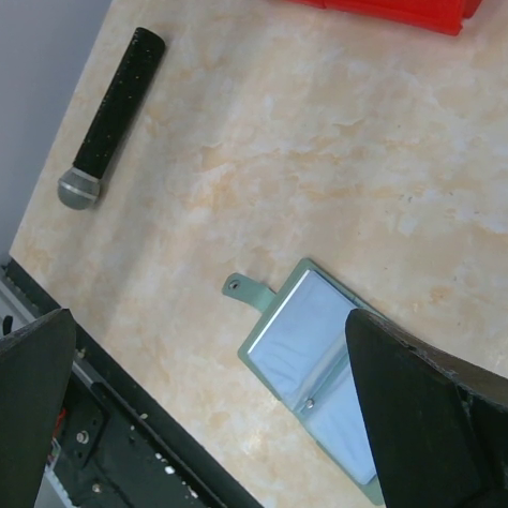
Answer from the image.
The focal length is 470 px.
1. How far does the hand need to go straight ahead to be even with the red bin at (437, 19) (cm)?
26 cm
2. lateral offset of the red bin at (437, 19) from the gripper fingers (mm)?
Right 157 mm
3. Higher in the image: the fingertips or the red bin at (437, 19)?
The red bin at (437, 19)
